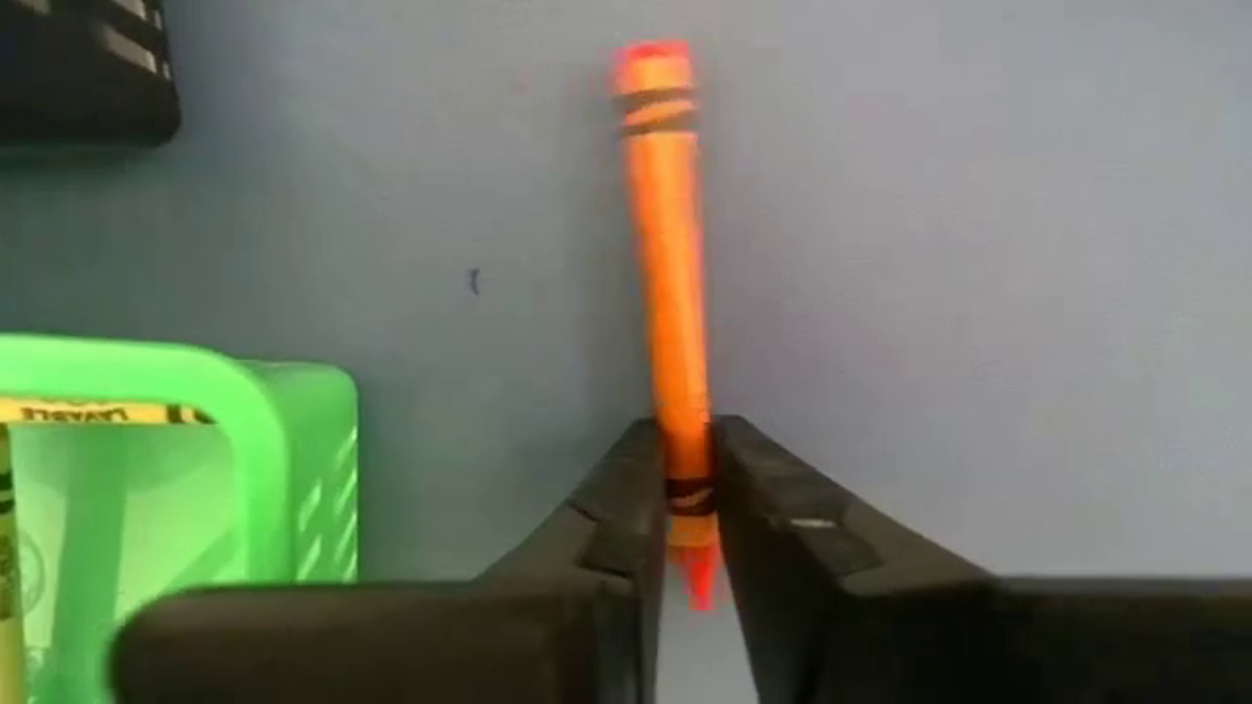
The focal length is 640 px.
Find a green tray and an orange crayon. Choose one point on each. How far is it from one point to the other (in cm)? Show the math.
Green tray: at (163, 507), depth ~ 10.6 cm
Orange crayon: at (654, 65), depth ~ 9.4 cm
Offset in the image plane ~ 10.7 cm
Depth offset = 10.6 - 9.4 = 1.2 cm
Total distance = sqrt(offset in the image plane**2 + depth offset**2) = sqrt(10.7**2 + 1.2**2) = 10.8 cm
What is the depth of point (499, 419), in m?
0.108
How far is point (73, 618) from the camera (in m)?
0.105
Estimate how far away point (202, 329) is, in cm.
10.5
